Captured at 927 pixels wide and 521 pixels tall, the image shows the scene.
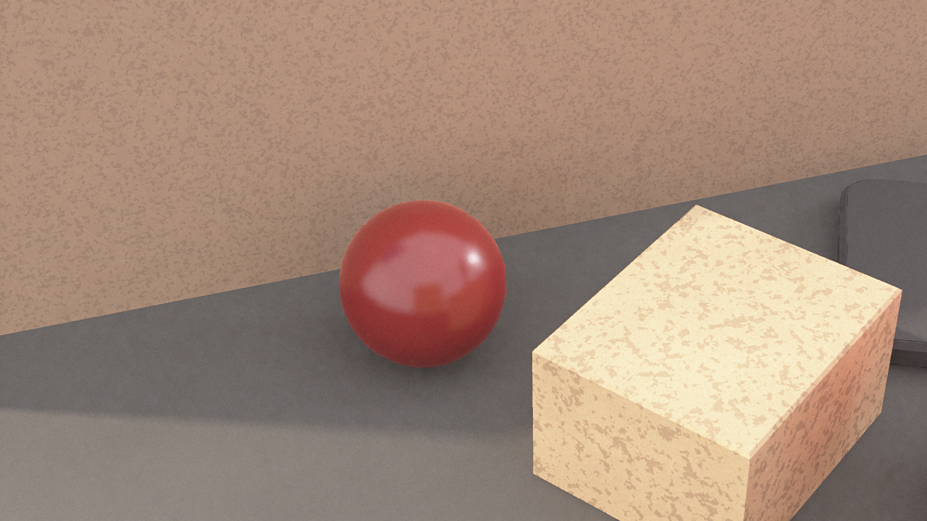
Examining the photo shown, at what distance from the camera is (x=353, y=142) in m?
0.43

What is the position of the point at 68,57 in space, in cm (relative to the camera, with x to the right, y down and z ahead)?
(-9.6, -4.9, 39.7)

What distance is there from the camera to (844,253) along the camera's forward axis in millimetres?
444

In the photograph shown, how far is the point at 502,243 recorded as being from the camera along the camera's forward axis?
0.47 m

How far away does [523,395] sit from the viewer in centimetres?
41.6

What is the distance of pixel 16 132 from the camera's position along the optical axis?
40.5 centimetres

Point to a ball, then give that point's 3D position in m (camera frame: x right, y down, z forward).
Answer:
[422,284], at (-0.010, 0.006, 0.397)

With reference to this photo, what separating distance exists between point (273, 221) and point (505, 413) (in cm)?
8.5

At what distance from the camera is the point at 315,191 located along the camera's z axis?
1.445 feet

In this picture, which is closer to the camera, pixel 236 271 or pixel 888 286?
pixel 888 286

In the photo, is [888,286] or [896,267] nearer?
[888,286]

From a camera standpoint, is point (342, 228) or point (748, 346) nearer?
point (748, 346)

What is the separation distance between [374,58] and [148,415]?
108 millimetres

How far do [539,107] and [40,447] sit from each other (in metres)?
0.16

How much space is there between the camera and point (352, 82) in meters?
0.42

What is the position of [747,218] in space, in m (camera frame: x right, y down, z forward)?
(0.082, -0.012, 0.471)

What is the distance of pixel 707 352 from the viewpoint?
36.6 centimetres

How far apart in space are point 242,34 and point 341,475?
0.366 ft
